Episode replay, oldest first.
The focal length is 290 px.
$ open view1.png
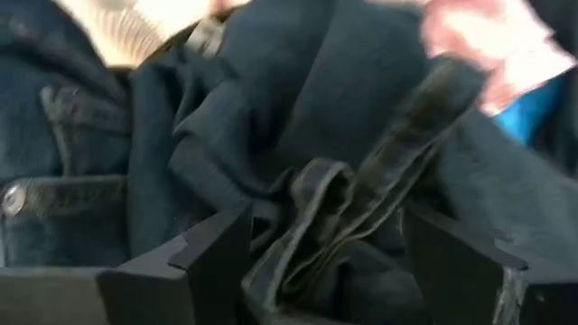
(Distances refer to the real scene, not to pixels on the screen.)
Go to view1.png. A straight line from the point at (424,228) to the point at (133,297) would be 7.6 cm long.
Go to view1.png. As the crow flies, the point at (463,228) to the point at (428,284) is 2.0 cm.
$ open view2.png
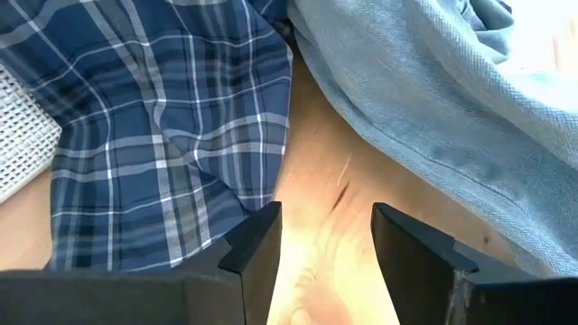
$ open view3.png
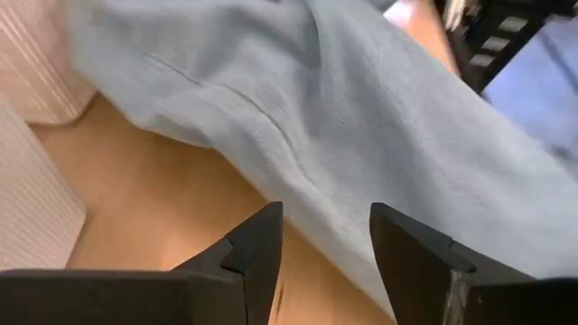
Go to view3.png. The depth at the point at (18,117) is 15.7 cm.
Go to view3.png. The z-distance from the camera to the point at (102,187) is 26.0 cm.
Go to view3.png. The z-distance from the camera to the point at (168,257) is 23.7 cm.
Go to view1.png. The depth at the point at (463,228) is 7.9 cm.
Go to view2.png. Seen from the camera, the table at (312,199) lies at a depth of 19.4 cm.
